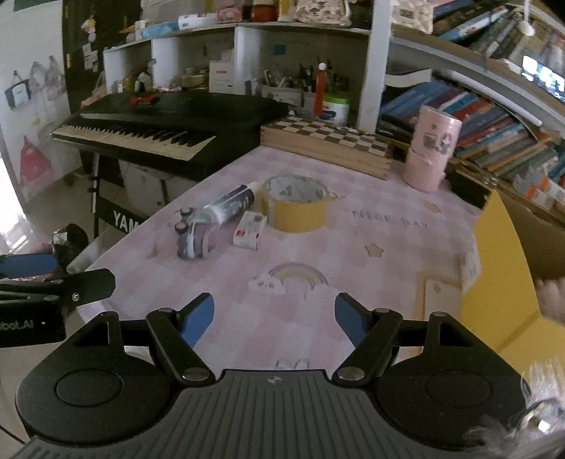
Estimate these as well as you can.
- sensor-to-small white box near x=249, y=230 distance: 320 mm.
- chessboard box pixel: x=328, y=141
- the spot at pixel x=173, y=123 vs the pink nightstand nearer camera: Not visible.
